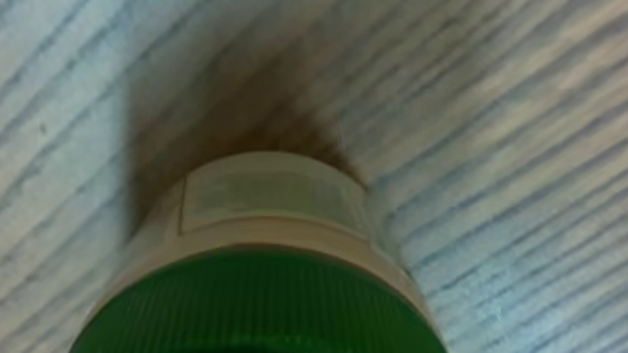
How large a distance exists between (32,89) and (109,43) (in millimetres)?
22

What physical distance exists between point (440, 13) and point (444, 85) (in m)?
0.017

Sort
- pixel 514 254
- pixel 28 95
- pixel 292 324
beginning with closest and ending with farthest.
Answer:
pixel 292 324 → pixel 28 95 → pixel 514 254

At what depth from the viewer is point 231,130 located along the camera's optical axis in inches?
5.75

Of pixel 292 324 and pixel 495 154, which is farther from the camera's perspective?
pixel 495 154

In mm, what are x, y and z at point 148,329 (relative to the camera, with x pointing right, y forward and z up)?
(-20, 71, -19)

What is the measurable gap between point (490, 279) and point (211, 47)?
0.311 ft

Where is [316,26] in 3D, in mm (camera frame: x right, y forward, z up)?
(0, 141, 35)

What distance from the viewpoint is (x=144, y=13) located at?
5.38 inches

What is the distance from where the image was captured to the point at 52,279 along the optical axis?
154mm

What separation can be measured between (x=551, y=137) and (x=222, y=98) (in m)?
0.082

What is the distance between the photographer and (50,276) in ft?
0.503

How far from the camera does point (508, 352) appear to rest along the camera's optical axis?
171mm

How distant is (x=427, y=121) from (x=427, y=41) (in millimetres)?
19

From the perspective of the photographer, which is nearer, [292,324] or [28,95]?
[292,324]

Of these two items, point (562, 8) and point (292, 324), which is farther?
point (562, 8)

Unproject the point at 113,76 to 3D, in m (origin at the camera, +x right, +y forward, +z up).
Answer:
(-0.048, 0.140, 0.024)

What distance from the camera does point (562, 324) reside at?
0.556ft

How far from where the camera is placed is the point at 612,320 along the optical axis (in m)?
0.170

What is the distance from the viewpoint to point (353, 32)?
142 millimetres

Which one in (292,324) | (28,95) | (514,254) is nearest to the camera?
(292,324)

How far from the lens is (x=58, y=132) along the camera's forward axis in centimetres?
14.3

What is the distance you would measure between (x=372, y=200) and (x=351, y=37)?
0.041 metres
